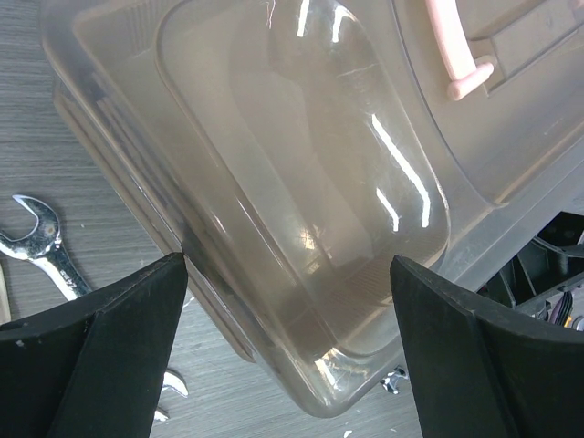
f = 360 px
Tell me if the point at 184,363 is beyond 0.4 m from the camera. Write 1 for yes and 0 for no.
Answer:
0
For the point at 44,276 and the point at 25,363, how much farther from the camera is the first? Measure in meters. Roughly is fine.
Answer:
0.22
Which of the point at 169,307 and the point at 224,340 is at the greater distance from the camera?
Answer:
point at 224,340
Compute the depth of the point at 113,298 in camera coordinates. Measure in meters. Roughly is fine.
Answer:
0.09
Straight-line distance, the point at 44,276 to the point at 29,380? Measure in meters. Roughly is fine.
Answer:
0.27
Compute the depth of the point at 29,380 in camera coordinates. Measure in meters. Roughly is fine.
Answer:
0.06
